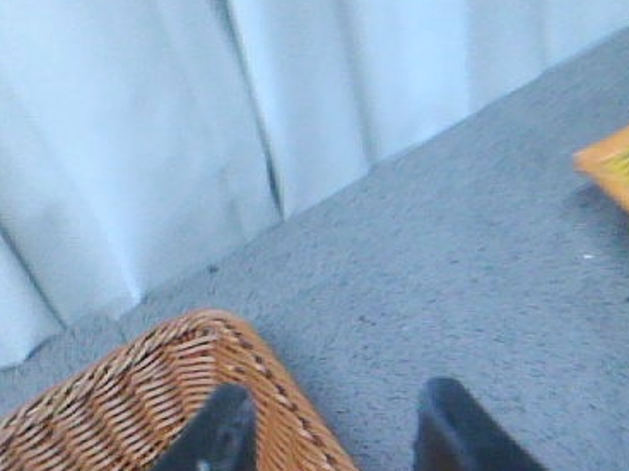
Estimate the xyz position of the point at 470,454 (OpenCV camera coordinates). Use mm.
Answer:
(17, 23, 89)

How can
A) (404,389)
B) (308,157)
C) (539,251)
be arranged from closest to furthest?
(404,389) < (539,251) < (308,157)

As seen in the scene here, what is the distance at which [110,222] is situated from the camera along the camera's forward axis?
0.506 m

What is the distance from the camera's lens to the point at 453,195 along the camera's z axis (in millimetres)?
571

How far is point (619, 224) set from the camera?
52.2cm

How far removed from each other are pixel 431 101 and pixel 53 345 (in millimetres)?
309

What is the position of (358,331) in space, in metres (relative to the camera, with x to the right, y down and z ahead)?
(0.026, 0.058, 0.504)

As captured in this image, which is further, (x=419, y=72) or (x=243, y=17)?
(x=419, y=72)

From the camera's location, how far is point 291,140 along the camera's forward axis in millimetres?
544

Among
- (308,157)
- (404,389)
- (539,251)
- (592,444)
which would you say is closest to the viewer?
(592,444)

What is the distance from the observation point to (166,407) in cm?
45.4

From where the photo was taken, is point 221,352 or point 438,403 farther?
point 221,352

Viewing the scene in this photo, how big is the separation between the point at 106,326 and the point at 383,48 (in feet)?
0.848

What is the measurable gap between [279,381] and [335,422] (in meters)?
0.070

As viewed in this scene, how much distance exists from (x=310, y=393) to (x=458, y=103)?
260 mm

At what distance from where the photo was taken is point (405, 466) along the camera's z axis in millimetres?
436

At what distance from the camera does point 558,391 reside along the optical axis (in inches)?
17.66

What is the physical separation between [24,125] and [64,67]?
5.5 cm

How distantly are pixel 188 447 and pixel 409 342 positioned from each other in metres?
0.410

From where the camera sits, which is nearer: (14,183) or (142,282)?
(14,183)

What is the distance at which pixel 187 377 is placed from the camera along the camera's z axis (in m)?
0.453

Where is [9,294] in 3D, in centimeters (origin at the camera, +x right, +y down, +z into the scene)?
(-18.3, 3.5, 51.1)

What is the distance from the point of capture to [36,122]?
45.9 centimetres
